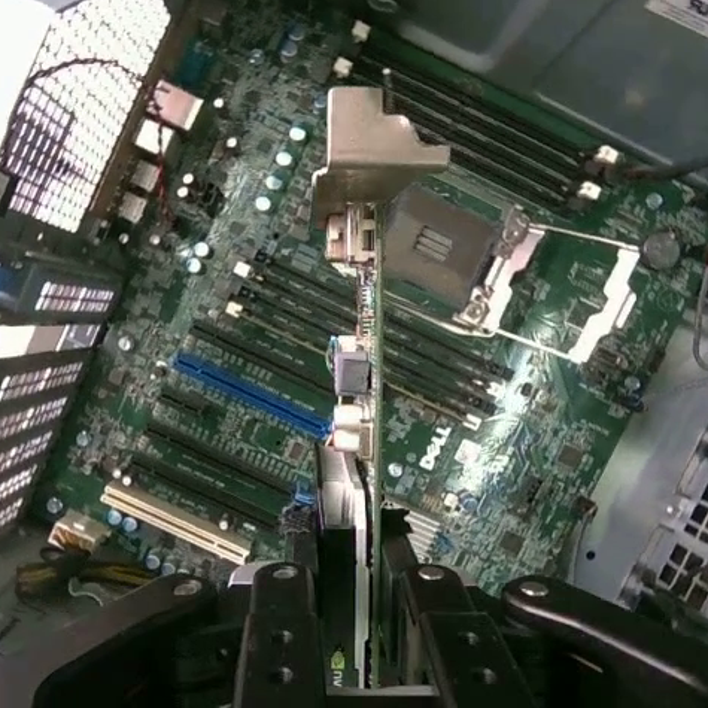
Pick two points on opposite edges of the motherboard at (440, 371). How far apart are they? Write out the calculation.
Real size ≈ 29.6 cm
Edges: (123, 240), (616, 445)
Size in pixels = √((616 − 123)² + (445 − 240)²) = 534 px
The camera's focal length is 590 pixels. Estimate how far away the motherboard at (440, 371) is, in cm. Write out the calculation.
Distance from the camera = focal length × real size ÷ size in pixels = 590 × 29.6 ÷ 534 = 32.7 cm
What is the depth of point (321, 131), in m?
0.315
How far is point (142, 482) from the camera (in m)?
0.326
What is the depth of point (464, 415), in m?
0.310
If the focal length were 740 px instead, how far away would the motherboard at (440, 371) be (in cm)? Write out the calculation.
Distance from the camera = focal length × real size ÷ size in pixels = 740 × 29.6 ÷ 534 = 41.0 cm
